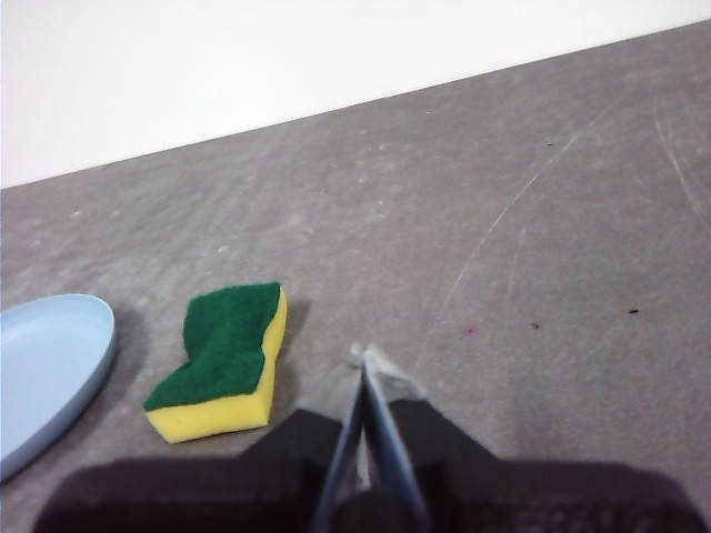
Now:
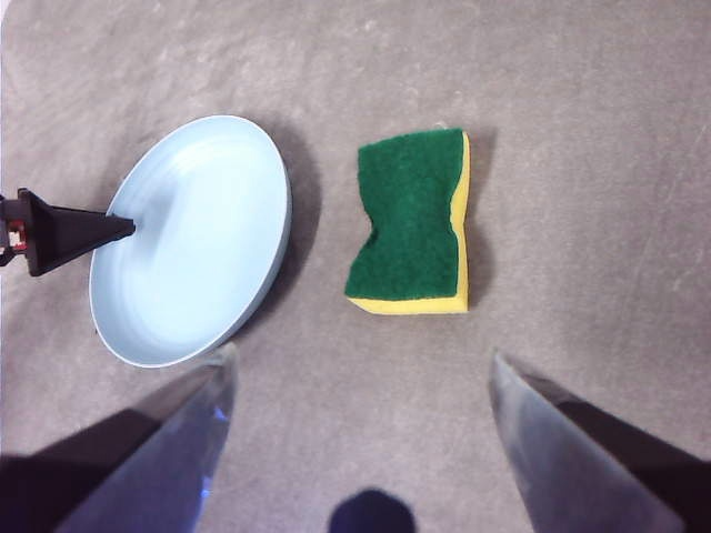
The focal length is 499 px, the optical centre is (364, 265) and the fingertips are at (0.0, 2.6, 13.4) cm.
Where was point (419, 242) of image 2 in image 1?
[229, 353]
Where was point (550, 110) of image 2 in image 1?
[350, 288]
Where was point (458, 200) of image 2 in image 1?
[271, 335]
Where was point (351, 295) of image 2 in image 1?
[150, 407]
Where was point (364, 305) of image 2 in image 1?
[162, 424]
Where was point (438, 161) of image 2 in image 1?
[257, 302]
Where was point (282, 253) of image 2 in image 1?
[87, 396]
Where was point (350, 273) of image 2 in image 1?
[155, 389]
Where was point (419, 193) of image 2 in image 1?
[236, 322]
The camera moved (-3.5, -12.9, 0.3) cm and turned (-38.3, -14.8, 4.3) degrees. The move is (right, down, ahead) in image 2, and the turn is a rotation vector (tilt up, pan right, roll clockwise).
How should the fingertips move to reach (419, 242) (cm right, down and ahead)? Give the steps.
In image 1: (229, 353)
Lens distortion: small
With the camera's turn undone = (229, 353) rotated by (38.3, 14.8, -4.3) degrees = (352, 4)
Parallax in y = 4 - 242 = -238 px
Pixels from centre = 4 - 265 = -261 px
Depth = (focal length · move down - pixels from centre · move ahead) / parallax = (499 · (-12.9) - (-261) · 0.3) / (-238) = (-6437.1 - (-78.3)) / (-238) = -6358.8 / (-238) = 26.7 cm
Right of the camera = (x - centre x) · depth / focal length = (419 - 364) · 26.7 / 499 = 2.9 cm
Down from the camera = (y - centre y) · depth / focal length = (242 - 265) · 26.7 / 499 = -1.2 cm
From the fingertips = (right, down, depth) - fingertips = (2.9, -1.2, 26.7) - (0.0, 2.6, 13.4) = (2.9, -3.8, 13.3) cm
Would the fingertips close on that exact spot? no
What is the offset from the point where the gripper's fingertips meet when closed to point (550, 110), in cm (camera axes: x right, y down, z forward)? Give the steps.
In image 1: (350, 288)
Lens distortion: small
With the camera's turn undone = (350, 288) rotated by (38.3, 14.8, -4.3) degrees = (486, -105)
Parallax in y = -105 - 110 = -215 px
Pixels from centre = -105 - 265 = -370 px
Depth = (focal length · move down - pixels from centre · move ahead) / parallax = (499 · (-12.9) - (-370) · 0.3) / (-215) = (-6437.1 - (-111)) / (-215) = -6326.1 / (-215) = 29.4 cm
Right of the camera = (x - centre x) · depth / focal length = (550 - 364) · 29.4 / 499 = 11.0 cm
Down from the camera = (y - centre y) · depth / focal length = (110 - 265) · 29.4 / 499 = -9.1 cm
From the fingertips = (right, down, depth) - fingertips = (11.0, -9.1, 29.4) - (0.0, 2.6, 13.4) = (11.0, -11.7, 16.0) cm
Would the fingertips close on that exact spot? no
